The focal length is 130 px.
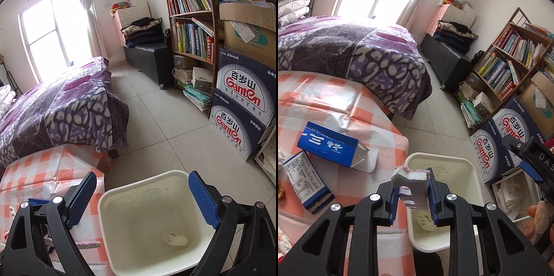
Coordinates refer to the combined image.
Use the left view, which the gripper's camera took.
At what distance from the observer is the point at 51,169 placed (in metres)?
0.353

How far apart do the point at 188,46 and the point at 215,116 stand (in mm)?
532

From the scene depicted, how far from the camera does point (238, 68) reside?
37.6cm

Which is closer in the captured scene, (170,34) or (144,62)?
(170,34)

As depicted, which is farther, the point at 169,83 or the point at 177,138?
the point at 169,83

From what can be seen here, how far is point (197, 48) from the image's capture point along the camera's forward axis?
63.7cm

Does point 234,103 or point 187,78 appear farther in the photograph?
point 187,78

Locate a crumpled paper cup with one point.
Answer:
(174, 239)

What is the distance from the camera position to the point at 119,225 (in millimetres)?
306

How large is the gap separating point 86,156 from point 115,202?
262 mm

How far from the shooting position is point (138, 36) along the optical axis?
4.058ft

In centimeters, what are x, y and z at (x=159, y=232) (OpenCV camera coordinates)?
(7.1, 32.1, 35.8)

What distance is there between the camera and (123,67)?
198.2cm

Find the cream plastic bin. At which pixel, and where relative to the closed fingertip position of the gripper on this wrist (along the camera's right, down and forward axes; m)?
(143, 191), offset (0.007, 0.095, 0.177)

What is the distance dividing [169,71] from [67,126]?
35.59 inches

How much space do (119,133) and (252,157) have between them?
69.5 cm

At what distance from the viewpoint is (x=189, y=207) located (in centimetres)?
29.6

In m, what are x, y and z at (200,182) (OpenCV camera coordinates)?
(0.048, 0.034, 0.089)

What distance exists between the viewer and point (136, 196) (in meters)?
0.314
